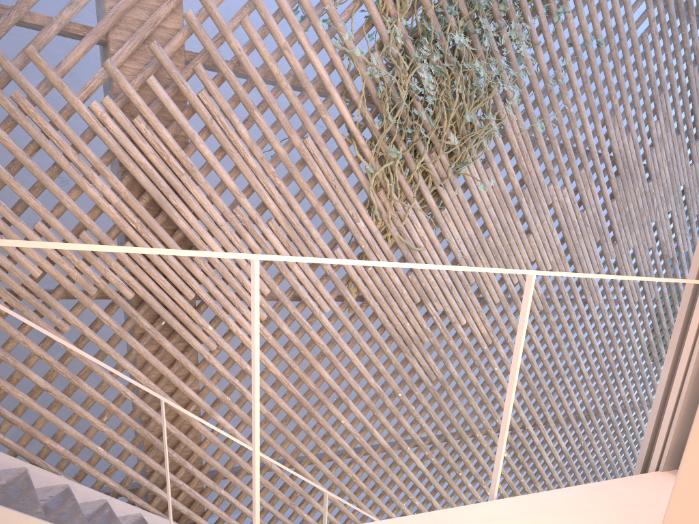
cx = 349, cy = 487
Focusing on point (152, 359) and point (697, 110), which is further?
point (697, 110)

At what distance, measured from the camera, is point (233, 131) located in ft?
6.56

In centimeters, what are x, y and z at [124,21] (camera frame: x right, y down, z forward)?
(-72, -149, 179)

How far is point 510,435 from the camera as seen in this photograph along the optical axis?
3.48 metres

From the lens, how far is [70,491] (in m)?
2.03

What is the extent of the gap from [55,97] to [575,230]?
285 centimetres

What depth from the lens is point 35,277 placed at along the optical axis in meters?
1.83

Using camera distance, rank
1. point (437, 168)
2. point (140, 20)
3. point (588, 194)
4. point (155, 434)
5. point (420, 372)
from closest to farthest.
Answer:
point (140, 20) < point (155, 434) < point (437, 168) < point (420, 372) < point (588, 194)

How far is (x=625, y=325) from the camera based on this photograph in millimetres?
3764

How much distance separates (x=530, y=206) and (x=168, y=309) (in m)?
1.95

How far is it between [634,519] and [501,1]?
253 centimetres

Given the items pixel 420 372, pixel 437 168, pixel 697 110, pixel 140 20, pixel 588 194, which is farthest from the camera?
pixel 697 110

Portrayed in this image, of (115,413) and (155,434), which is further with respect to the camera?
(155,434)

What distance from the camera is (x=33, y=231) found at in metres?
1.78

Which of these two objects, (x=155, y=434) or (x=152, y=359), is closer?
(x=152, y=359)

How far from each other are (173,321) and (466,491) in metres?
2.09

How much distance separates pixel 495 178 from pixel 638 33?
297cm

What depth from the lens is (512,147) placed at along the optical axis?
8.89ft

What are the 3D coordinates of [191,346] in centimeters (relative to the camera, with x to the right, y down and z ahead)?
(-63, -57, 225)

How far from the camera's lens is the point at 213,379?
235 centimetres

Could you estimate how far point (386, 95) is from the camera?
7.29 feet

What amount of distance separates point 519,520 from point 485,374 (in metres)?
2.13

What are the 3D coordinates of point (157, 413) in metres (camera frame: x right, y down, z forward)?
(-0.76, -0.29, 2.21)
